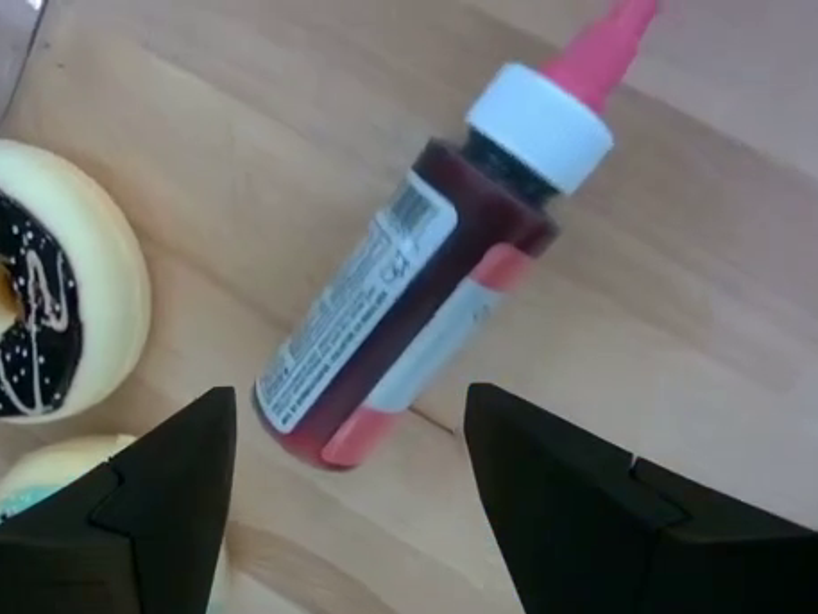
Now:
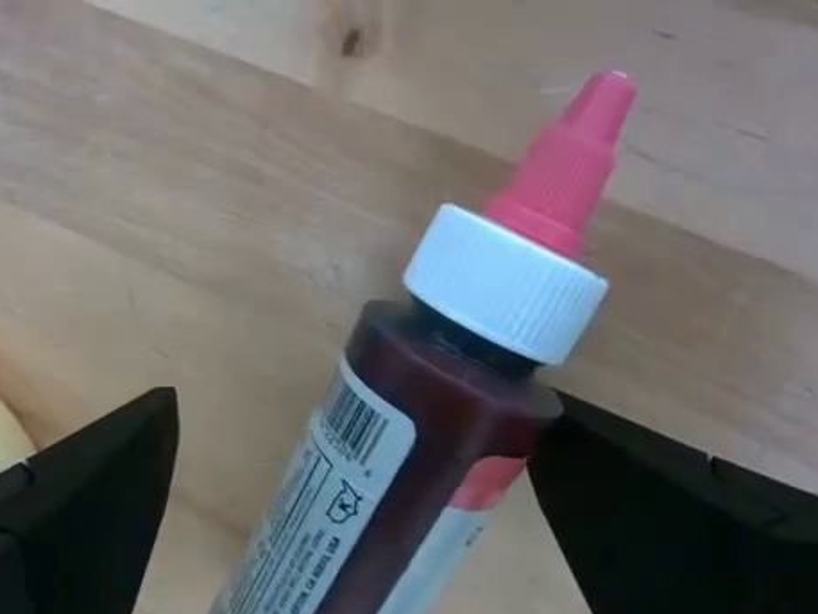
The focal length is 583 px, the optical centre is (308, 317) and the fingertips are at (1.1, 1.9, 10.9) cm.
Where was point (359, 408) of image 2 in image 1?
[417, 201]
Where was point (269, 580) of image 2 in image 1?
[325, 326]
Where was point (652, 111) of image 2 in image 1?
[674, 21]
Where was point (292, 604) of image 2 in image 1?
[341, 341]
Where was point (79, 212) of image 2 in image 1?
[200, 59]
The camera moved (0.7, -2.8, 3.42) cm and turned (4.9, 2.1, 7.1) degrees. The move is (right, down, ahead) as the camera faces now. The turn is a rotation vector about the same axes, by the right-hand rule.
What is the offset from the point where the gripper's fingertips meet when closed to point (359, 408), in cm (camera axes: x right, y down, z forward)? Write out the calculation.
In image 1: (417, 201)
Lens distortion: small
With the camera's turn undone = (417, 201) rotated by (-4.9, -2.1, -7.1) degrees = (382, 242)
Shift in y = 242 − 408 = -166 px
Pixels from centre = 242 − 317 = -75 px
Depth = (focal length × move down − pixels from centre × move ahead) ÷ shift = (583 × (-2.8) − (-75) × 3.42) ÷ (-166) = (-1632.4 − (-256.5)) ÷ (-166) = -1375.9 ÷ (-166) = 8.3 cm
Right of the camera = (x − centre x) × depth ÷ focal length = (359 − 308) × 8.3 ÷ 583 = 0.7 cm
Down from the camera = (y − centre y) × depth ÷ focal length = (408 − 317) × 8.3 ÷ 583 = 1.3 cm
From the fingertips = (right, down, depth) − fingertips = (0.7, 1.3, 8.3) − (1.1, 1.9, 10.9) = (-0.4, -0.6, -2.6) cm
Is that point where the fingertips would close? maybe
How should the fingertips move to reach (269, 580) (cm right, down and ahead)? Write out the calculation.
In image 1: (325, 326)
Lens distortion: small
With the camera's turn undone = (325, 326) rotated by (-4.9, -2.1, -7.1) degrees = (308, 375)
Shift in y = 375 − 580 = -205 px
Pixels from centre = 375 − 317 = 58 px
Depth = (focal length × move down − pixels from centre × move ahead) ÷ shift = (583 × (-2.8) − 58 × 3.42) ÷ (-205) = (-1632.4 − 198.36) ÷ (-205) = -1830.76 ÷ (-205) = 8.9 cm
Right of the camera = (x − centre x) × depth ÷ focal length = (269 − 308) × 8.9 ÷ 583 = -0.6 cm
Down from the camera = (y − centre y) × depth ÷ focal length = (580 − 317) × 8.9 ÷ 583 = 4.0 cm
From the fingertips = (right, down, depth) − fingertips = (-0.6, 4.0, 8.9) − (1.1, 1.9, 10.9) = (-1.7, 2.1, -2.0) cm
Is that point where the fingertips would close? maybe
